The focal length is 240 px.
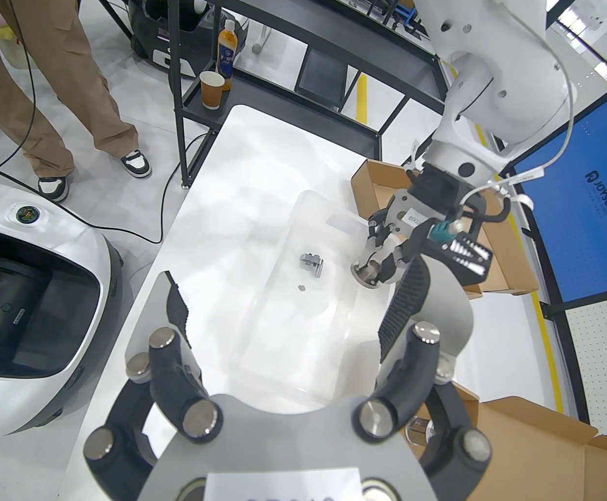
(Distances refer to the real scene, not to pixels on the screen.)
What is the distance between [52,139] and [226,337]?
0.98 meters

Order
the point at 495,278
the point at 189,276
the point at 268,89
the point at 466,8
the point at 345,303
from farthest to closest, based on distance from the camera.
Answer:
the point at 268,89 > the point at 495,278 > the point at 345,303 > the point at 189,276 > the point at 466,8

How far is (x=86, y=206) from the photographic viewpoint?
85.7cm

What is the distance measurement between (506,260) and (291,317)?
0.56 meters

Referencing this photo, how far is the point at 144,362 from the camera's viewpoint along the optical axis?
7.3cm

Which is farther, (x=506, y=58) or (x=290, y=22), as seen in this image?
(x=290, y=22)

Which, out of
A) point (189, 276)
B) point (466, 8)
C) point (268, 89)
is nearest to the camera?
point (466, 8)

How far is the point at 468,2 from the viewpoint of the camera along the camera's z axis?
16.7cm

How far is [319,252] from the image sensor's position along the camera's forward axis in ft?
1.45

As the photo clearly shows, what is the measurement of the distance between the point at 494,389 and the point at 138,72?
2.55 metres

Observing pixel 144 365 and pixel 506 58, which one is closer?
pixel 144 365

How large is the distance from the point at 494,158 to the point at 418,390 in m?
0.26

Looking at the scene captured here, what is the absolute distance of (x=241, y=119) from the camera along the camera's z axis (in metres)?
0.49

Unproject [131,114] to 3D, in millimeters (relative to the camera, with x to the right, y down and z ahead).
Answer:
(-818, -640, 1035)

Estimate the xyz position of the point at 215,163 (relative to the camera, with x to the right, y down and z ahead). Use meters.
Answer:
(-0.167, -0.163, 0.432)

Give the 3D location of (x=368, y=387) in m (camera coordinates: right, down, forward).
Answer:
(0.105, 0.224, 0.381)

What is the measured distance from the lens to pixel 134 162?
923 mm

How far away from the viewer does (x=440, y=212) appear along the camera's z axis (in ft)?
0.83

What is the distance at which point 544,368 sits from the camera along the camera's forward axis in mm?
1457

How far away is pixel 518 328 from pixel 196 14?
255.6 cm

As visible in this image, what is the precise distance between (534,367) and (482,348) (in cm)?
52.5

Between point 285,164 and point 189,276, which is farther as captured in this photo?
point 285,164

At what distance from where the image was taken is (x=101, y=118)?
0.75m
